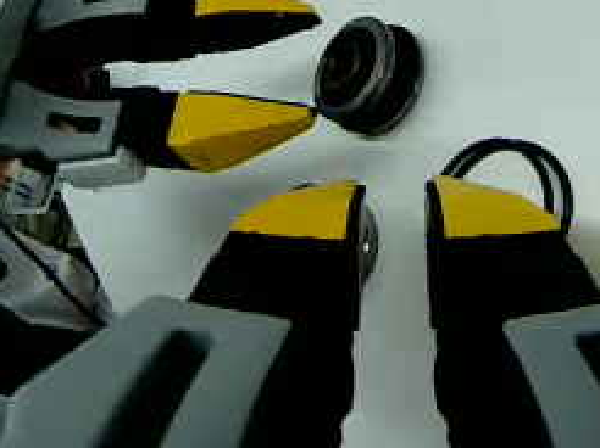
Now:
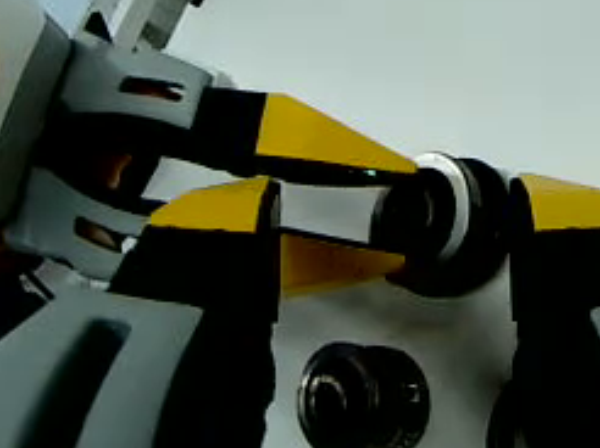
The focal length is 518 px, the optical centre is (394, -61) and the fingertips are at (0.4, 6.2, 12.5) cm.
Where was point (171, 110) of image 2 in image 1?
[127, 4]
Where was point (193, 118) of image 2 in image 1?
[146, 4]
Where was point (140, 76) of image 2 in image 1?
out of view
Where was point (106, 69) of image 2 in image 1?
out of view
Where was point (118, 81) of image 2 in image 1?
out of view
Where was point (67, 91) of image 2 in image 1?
[41, 13]
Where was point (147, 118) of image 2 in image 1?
[108, 15]
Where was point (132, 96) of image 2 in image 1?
[95, 4]
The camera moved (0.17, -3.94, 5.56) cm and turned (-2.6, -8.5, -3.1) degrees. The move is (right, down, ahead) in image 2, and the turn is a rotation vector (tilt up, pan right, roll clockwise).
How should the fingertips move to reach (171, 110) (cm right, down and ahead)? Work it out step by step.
Same point in image 1: (127, 4)
Lens distortion: too large to triangulate
Estimated depth ~ 14.3 cm
Right of the camera ~ -6.9 cm
Down from the camera ~ 5.3 cm
Offset = (right, down, depth) - fingertips = (-6.9, 5.3, 14.3) - (0.4, 6.2, 12.5) = (-7.3, -0.9, 1.8) cm
Between the fingers? no
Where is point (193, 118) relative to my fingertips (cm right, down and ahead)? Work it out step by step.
Same point in image 1: (146, 4)
Lens distortion: too large to triangulate
Estimated depth ~ 14.1 cm
Right of the camera ~ -6.0 cm
Down from the camera ~ 5.4 cm
Offset = (right, down, depth) - fingertips = (-6.0, 5.4, 14.1) - (0.4, 6.2, 12.5) = (-6.4, -0.8, 1.6) cm
Between the fingers? no
